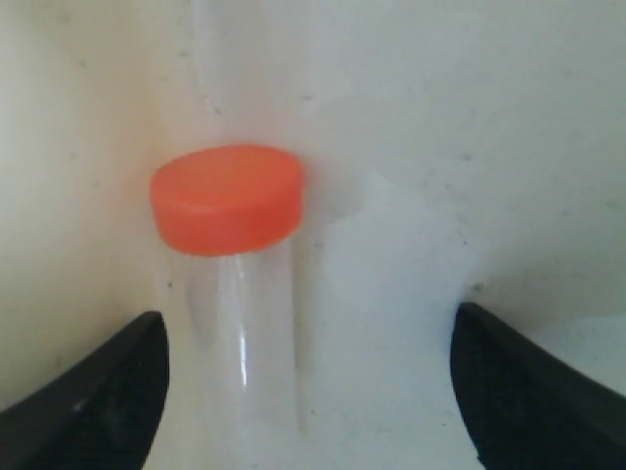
How far must the fingertips go to be at the orange-capped tube?
Answer: about 0.047 meters
